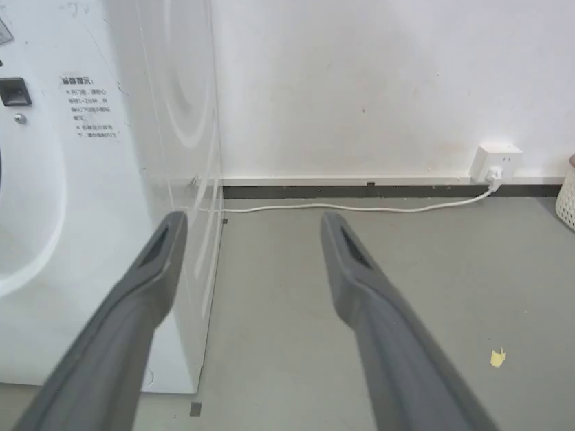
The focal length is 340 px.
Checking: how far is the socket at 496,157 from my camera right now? about 34.3 inches
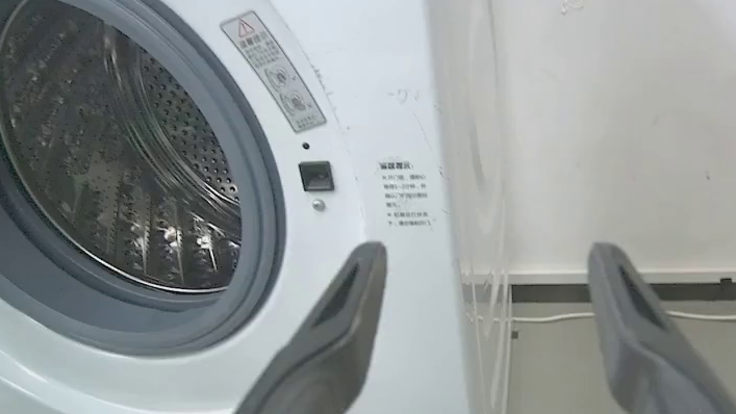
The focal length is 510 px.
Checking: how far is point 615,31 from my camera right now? about 28.5 inches
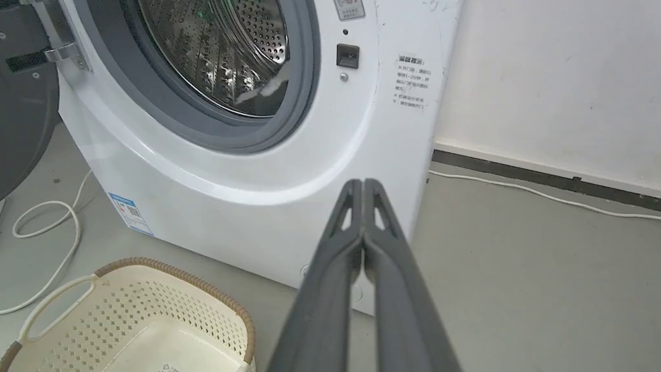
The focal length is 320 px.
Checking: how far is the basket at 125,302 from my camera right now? about 22.1 inches
